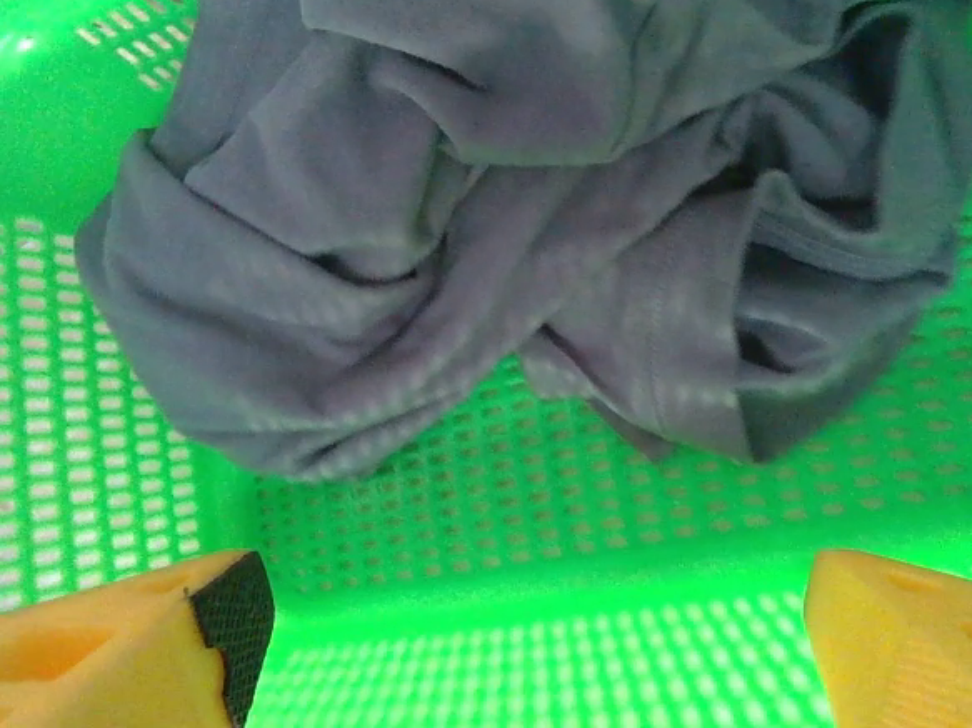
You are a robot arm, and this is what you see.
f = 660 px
Does the green basket at (100, 428) come before or after the image centre in a left-to-right scan?
before
Which side edge of the image is the green basket at (100, 428) not close to, right or left?
right
